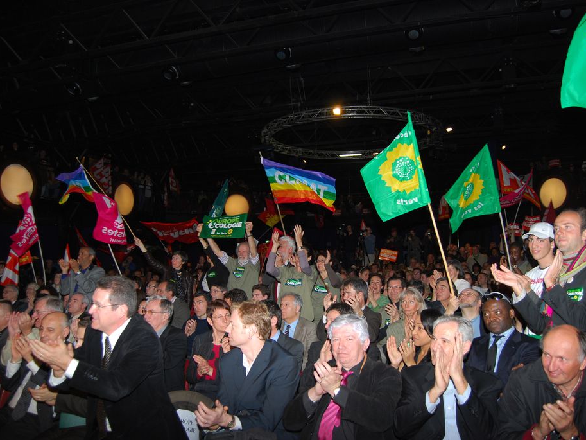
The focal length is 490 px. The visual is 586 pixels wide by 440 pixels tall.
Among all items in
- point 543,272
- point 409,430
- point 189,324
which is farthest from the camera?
point 189,324

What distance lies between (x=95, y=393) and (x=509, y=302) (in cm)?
364

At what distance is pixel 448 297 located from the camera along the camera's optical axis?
679 centimetres

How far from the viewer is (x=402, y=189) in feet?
18.3

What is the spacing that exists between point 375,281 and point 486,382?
477cm

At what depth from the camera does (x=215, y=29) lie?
939cm

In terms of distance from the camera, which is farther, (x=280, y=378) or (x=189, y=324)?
(x=189, y=324)

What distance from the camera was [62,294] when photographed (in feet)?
29.7

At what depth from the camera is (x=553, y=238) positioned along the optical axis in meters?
4.58

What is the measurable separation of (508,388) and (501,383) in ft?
0.25

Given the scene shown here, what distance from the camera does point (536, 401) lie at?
11.0 feet

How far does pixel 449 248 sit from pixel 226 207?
784 centimetres

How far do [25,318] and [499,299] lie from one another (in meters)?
5.10

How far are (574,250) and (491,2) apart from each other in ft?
20.5

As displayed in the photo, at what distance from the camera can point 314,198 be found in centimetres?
881

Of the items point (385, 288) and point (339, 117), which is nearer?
point (385, 288)

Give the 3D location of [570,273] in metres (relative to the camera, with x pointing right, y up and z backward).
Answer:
(2.31, -0.45, -4.01)

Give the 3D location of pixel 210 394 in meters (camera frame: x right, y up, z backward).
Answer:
(-0.87, -1.83, -5.13)

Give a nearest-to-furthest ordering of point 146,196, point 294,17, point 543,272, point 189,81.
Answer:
point 543,272
point 294,17
point 189,81
point 146,196

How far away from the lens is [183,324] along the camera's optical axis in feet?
24.3

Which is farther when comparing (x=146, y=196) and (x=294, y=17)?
(x=146, y=196)

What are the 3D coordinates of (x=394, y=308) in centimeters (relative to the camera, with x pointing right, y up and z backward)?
(135, -117, -643)

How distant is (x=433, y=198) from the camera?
77.0 feet
